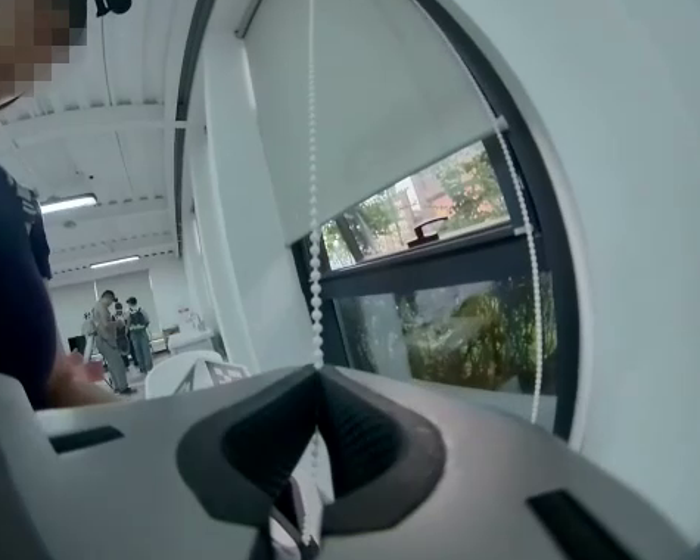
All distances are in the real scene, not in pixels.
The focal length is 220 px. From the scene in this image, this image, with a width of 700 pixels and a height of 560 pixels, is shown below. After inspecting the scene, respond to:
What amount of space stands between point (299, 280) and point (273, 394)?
0.771m

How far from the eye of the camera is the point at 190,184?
214.9cm

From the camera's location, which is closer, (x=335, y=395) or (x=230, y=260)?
(x=335, y=395)

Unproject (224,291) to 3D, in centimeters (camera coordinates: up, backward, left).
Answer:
(-8.7, -134.8, 83.3)

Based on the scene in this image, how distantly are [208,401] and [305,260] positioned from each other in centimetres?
78.5

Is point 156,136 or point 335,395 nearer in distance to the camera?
point 335,395

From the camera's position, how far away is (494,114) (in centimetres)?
27.7

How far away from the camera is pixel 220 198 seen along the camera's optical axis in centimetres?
66.7

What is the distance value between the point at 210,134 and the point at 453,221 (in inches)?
37.06

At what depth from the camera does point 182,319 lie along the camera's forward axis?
3.090 meters

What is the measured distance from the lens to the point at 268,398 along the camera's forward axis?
0.079 meters

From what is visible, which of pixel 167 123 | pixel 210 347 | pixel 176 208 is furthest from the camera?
pixel 176 208

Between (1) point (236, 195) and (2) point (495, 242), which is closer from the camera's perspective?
(2) point (495, 242)

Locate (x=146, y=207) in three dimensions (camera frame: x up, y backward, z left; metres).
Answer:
(1.059, -2.440, 3.066)

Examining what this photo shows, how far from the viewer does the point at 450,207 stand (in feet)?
2.023

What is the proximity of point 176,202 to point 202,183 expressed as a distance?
6.512 ft

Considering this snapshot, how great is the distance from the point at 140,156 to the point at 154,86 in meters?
1.014

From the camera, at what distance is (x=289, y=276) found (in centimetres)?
81.2

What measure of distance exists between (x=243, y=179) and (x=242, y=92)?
479mm

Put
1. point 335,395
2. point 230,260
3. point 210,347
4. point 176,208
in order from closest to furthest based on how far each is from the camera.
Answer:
point 335,395 → point 230,260 → point 210,347 → point 176,208

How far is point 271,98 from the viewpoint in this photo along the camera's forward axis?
26.59 inches

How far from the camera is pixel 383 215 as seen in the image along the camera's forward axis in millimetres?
793

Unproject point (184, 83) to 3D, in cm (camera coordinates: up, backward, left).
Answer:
(144.2, -99.6, 118.6)
